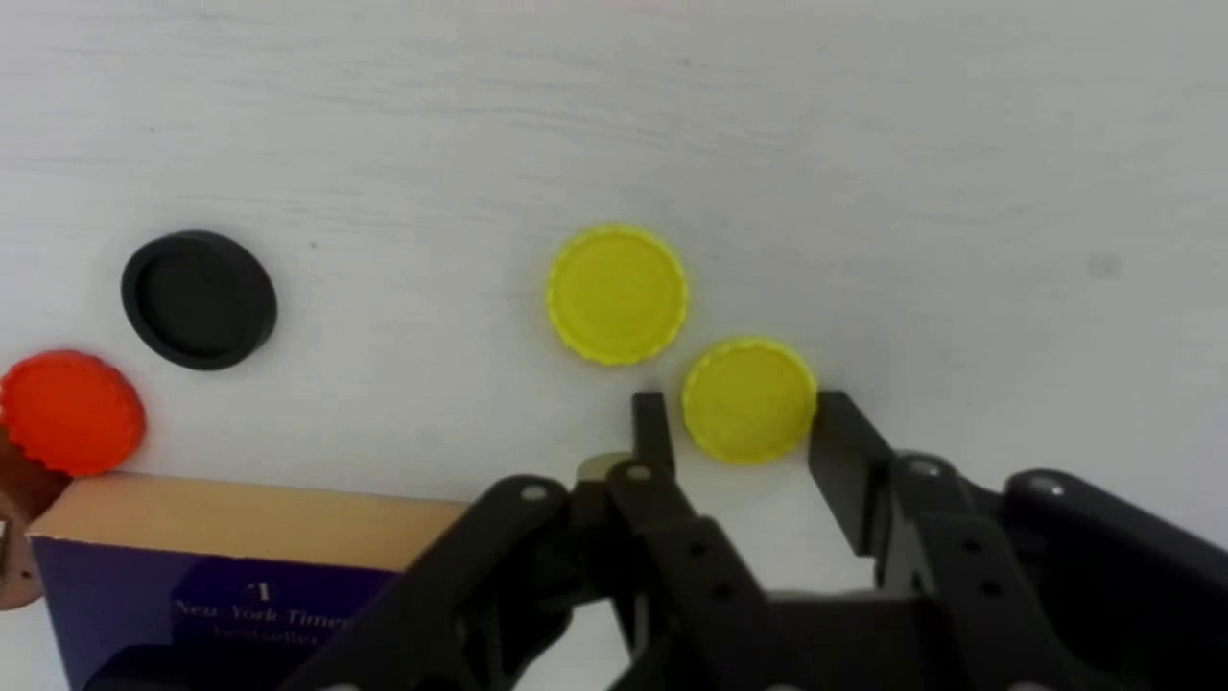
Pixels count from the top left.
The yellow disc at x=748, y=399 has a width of 3.1 cm.
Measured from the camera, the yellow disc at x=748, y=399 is 16.2 cm away.
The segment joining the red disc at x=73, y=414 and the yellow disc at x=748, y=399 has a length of 16.2 cm.
